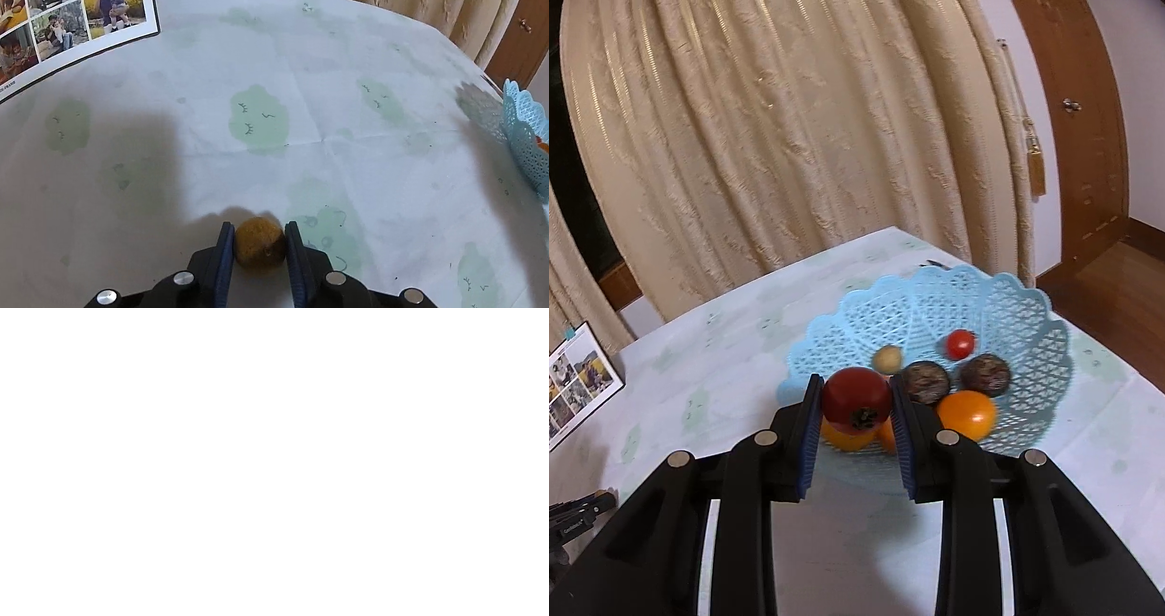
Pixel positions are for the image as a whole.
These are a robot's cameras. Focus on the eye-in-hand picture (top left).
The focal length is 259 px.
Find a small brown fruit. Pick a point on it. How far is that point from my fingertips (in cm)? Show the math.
Where the fingertips would meet: at (259, 231), depth ≈ 13.1 cm
Small brown fruit: at (261, 244), depth ≈ 11.2 cm
Forward = object depth - fingertip depth = 11.2 - 13.1 = -1.9 cm
Right of the fingertips ≈ 0.1 cm
Down from the fingertips ≈ 0.1 cm
Straight-line distance = √(forward² + right² + down²) = √((-1.9)² + 0.1² + 0.1²) = 1.9 cm
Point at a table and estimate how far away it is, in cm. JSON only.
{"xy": [304, 63], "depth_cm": 23.7}
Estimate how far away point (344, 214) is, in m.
0.143
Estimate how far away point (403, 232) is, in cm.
13.8
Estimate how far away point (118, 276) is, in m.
0.107
